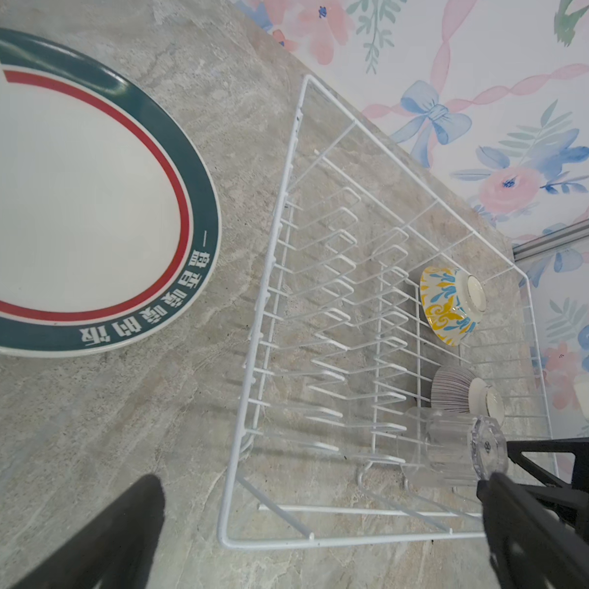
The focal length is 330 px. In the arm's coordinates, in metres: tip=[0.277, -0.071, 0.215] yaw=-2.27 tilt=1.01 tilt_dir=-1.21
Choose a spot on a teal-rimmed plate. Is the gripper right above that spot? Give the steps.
Teal-rimmed plate: pixel (13, 194)
Going straight down, the gripper lands at: (148, 460)
Gap right in the picture ≈ -0.111 m
Gap up in the picture ≈ 0.147 m
Picture right, in the arm's axes = (cos(yaw), sin(yaw)) = (cos(-2.27), sin(-2.27)) = (-0.644, -0.765)
Picture up, in the arm's axes = (-sin(yaw), cos(yaw)) = (0.765, -0.644)
Move = gap right × picture right + gap up × picture up = -0.111 × (-0.644, -0.765) + 0.147 × (0.765, -0.644) = (0.184, -0.010) m
Target = tip + move = (0.277, -0.071) + (0.184, -0.010) = (0.461, -0.081) m
Length of the move = √(0.184² + (-0.010)²) = 0.184 m
Lined up (within 0.02 m)? 0.184 ≥ 0.02, so no
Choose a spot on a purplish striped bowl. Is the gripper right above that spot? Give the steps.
Purplish striped bowl: pixel (455, 390)
Going straight down, the gripper lands at: (148, 460)
Gap right in the picture ≈ 0.339 m
Gap up in the picture ≈ 0.067 m
Picture right, in the arm's axes = (cos(yaw), sin(yaw)) = (cos(-2.27), sin(-2.27)) = (-0.644, -0.765)
Picture up, in the arm's axes = (-sin(yaw), cos(yaw)) = (0.765, -0.644)
Move = gap right × picture right + gap up × picture up = 0.339 × (-0.644, -0.765) + 0.067 × (0.765, -0.644) = (-0.167, -0.302) m
Target = tip + move = (0.277, -0.071) + (-0.167, -0.302) = (0.110, -0.373) m
Length of the move = √((-0.167)² + (-0.302)²) = 0.345 m
Lined up (within 0.02 m)? 0.345 ≥ 0.02, so no
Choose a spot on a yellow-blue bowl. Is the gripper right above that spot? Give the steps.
Yellow-blue bowl: pixel (447, 306)
Going straight down, the gripper lands at: (148, 460)
Gap right in the picture ≈ 0.342 m
Gap up in the picture ≈ 0.176 m
Picture right, in the arm's axes = (cos(yaw), sin(yaw)) = (cos(-2.27), sin(-2.27)) = (-0.644, -0.765)
Picture up, in the arm's axes = (-sin(yaw), cos(yaw)) = (0.765, -0.644)
Move = gap right × picture right + gap up × picture up = 0.342 × (-0.644, -0.765) + 0.176 × (0.765, -0.644) = (-0.086, -0.375) m
Target = tip + move = (0.277, -0.071) + (-0.086, -0.375) = (0.191, -0.446) m
Length of the move = √((-0.086)² + (-0.375)²) = 0.385 m
Lined up (within 0.02 m)? 0.385 ≥ 0.02, so no
